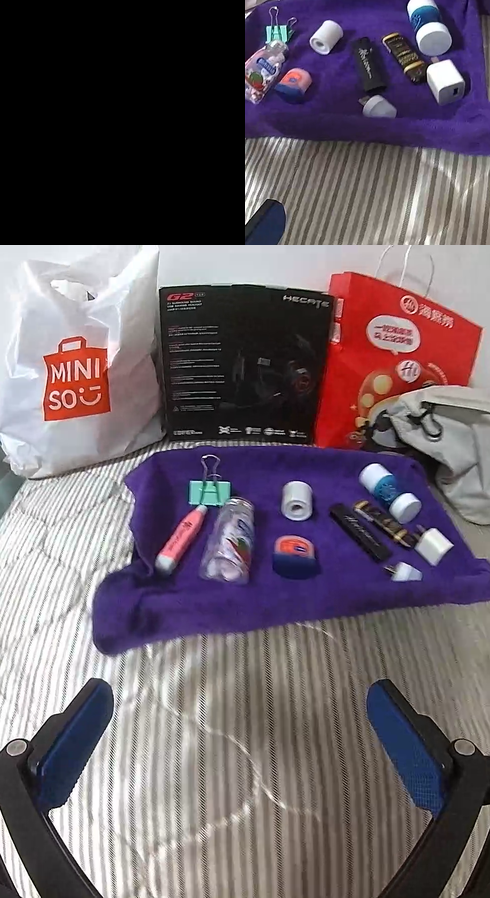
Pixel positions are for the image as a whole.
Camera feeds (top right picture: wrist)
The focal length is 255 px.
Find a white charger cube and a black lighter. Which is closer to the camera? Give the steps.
White charger cube: pixel (446, 81), depth: about 21.5 cm
Black lighter: pixel (368, 67), depth: about 25.6 cm
Comparison: 21.5 < 25.6
Closer to the camera: white charger cube
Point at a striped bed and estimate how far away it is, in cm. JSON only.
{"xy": [430, 199], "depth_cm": 19.7}
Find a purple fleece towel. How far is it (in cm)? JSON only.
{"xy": [323, 129], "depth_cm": 21.3}
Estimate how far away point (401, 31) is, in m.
0.29
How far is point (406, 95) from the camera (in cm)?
24.6
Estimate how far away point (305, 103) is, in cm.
25.9
